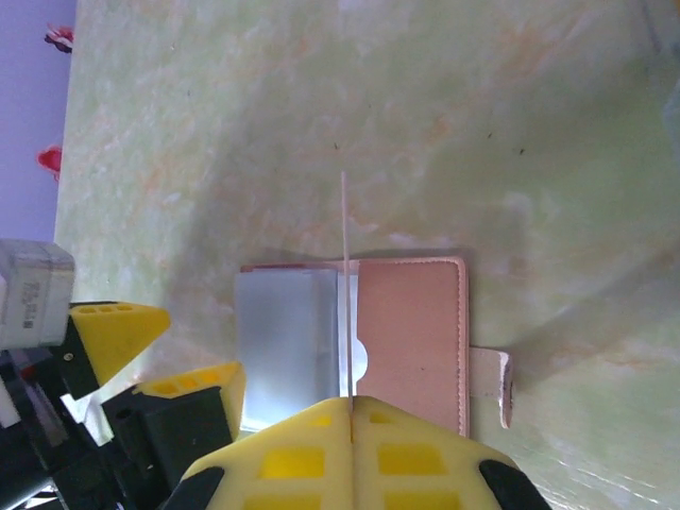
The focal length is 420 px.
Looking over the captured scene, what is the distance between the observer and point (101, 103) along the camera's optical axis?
472 mm

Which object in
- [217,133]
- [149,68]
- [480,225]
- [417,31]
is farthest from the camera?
[149,68]

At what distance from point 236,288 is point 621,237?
0.23 metres

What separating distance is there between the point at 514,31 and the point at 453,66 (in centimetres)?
3.0

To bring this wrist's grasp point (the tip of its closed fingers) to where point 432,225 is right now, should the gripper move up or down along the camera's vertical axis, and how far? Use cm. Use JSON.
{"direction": "up", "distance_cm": 5.1}

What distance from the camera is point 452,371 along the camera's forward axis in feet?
0.63

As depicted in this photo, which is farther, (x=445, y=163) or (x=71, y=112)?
(x=71, y=112)

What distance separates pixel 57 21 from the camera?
59.2 cm

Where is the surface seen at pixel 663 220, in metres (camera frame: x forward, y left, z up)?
(0.147, -0.115, 0.013)

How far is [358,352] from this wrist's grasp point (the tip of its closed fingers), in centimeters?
12.9

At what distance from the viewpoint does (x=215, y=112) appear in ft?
1.07

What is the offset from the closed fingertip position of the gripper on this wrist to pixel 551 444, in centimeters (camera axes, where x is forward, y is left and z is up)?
(7.3, -8.3, -4.0)

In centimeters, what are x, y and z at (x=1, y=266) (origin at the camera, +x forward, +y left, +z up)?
(17.1, 14.2, -0.4)

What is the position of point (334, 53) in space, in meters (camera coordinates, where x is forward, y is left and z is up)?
(0.251, 0.005, 0.123)

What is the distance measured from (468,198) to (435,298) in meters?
0.05

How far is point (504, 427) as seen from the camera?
0.18 metres

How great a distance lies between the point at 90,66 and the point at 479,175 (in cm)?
51.9

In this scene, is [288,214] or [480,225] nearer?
[480,225]

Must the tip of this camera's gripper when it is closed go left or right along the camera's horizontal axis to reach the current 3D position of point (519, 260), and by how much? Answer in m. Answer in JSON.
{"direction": "right", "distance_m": 0.074}

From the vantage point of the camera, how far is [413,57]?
0.22 metres

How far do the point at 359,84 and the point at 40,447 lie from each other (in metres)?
0.23

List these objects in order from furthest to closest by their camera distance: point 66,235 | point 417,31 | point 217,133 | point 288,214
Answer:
point 66,235
point 217,133
point 288,214
point 417,31

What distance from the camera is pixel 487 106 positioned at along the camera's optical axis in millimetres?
190

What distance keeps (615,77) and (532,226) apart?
0.211 ft

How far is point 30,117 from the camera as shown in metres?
0.58

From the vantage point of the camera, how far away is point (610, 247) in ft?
0.52

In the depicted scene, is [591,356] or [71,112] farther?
[71,112]
